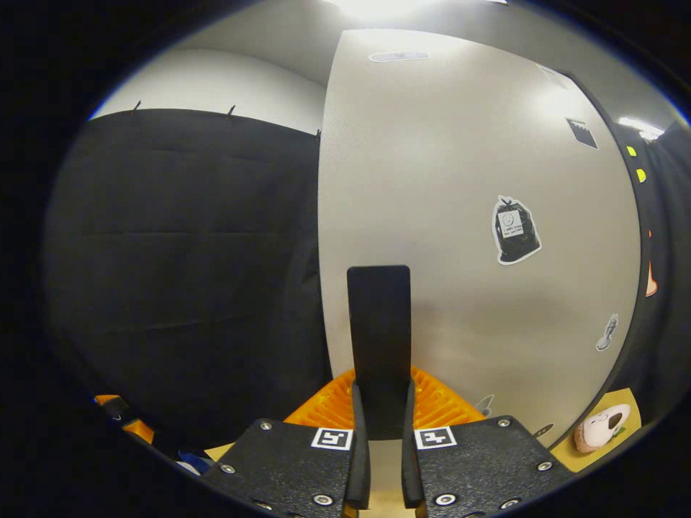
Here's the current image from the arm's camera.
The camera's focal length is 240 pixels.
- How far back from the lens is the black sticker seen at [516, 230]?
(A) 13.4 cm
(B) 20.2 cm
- A
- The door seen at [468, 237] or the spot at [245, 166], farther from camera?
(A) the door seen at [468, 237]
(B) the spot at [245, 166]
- B
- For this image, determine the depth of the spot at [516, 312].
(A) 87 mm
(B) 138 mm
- B
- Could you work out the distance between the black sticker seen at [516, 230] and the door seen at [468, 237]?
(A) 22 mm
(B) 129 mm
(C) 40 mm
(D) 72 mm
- C
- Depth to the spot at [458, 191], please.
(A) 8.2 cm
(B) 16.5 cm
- B
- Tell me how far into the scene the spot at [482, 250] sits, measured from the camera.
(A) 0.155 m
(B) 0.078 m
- A
